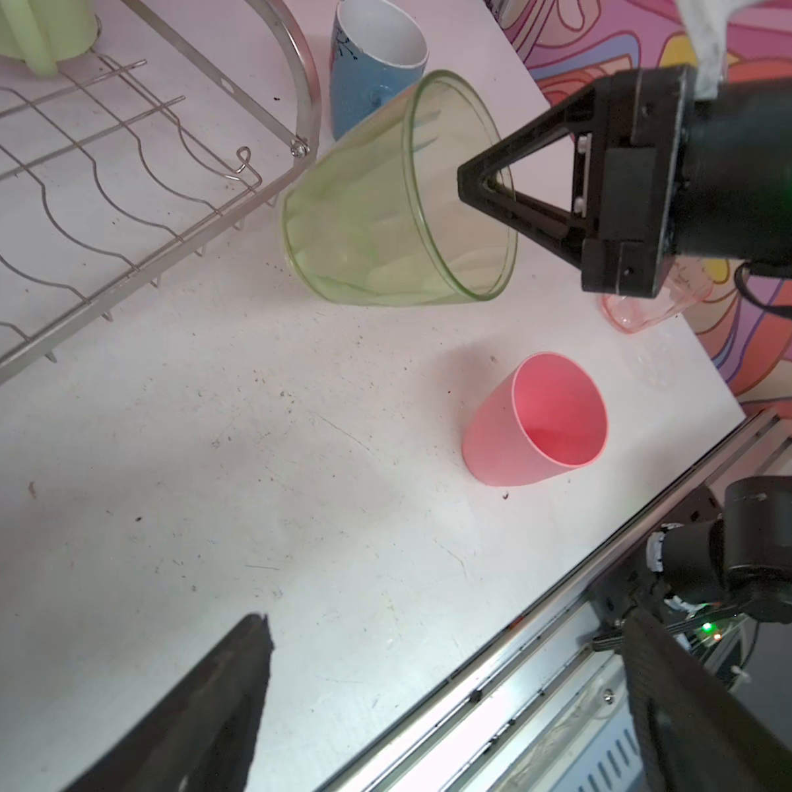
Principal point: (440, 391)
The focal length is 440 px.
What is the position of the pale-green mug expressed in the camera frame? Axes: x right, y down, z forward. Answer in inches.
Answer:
(-9.4, -7.7, 10.2)
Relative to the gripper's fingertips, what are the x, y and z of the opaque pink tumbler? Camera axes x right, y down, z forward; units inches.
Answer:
(1.9, -0.8, 7.7)
